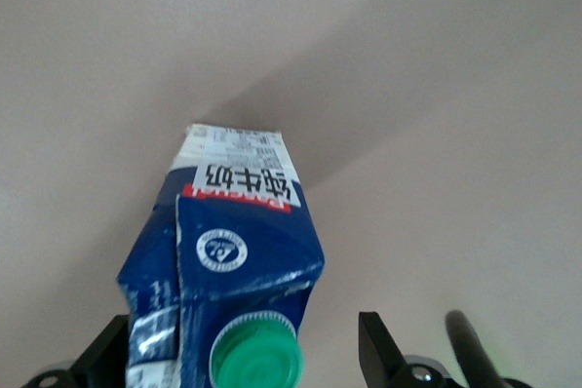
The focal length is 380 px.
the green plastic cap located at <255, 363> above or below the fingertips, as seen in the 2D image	below
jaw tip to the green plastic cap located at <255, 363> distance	4.2 centimetres
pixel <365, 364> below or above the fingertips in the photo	below
